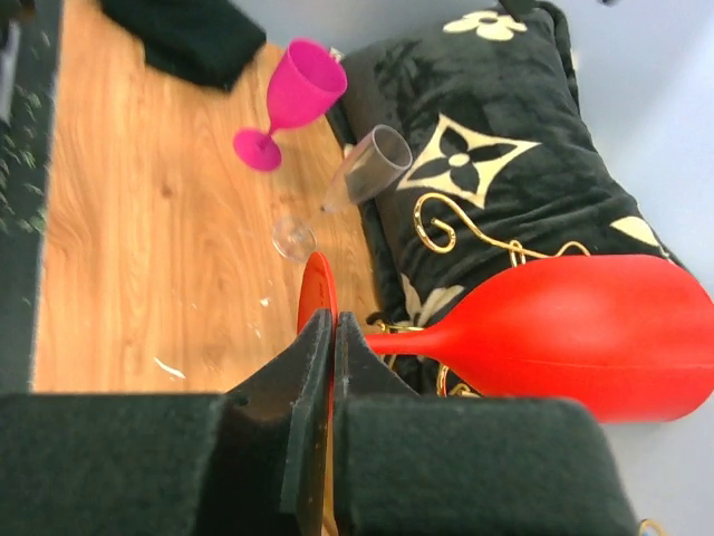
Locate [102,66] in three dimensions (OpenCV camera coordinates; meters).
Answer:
(-0.311, -0.245, 0.530)

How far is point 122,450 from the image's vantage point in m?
0.031

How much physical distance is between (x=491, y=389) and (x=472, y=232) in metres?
0.356

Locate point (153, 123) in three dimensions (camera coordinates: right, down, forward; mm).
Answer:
(-251, -177, 539)

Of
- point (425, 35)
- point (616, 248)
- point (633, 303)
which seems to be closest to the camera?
point (633, 303)

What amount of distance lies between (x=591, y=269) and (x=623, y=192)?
43.2 centimetres

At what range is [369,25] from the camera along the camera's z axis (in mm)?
815

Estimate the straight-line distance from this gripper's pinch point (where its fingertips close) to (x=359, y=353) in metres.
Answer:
0.047

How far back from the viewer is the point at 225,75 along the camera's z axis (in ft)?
2.006

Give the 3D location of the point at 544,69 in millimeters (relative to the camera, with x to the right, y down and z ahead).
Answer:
(267, -272, 599)

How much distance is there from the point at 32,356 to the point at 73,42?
1.259ft

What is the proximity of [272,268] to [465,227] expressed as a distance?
0.246 m

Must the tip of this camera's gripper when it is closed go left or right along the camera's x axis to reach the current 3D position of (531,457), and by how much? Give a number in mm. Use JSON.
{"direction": "right", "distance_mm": 19}

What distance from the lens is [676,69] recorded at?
61.9 cm

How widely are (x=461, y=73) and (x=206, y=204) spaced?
0.381m

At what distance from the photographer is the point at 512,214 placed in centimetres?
50.3

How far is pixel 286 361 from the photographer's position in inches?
3.84

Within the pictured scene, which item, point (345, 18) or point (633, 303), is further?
point (345, 18)

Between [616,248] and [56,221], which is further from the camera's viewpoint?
[616,248]

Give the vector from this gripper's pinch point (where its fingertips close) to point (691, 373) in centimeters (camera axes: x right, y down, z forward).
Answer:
(14.3, 2.4, 2.5)

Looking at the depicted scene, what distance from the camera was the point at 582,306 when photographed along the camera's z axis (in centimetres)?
17.4

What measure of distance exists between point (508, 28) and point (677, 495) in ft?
2.261

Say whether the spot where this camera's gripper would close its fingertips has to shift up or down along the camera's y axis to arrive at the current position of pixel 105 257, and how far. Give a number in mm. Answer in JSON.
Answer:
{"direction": "up", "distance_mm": 27}

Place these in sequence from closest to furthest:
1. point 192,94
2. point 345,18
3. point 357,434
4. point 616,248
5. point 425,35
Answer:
point 357,434, point 616,248, point 192,94, point 425,35, point 345,18

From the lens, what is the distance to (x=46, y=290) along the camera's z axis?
1.296 feet

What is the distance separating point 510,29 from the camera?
2.047ft
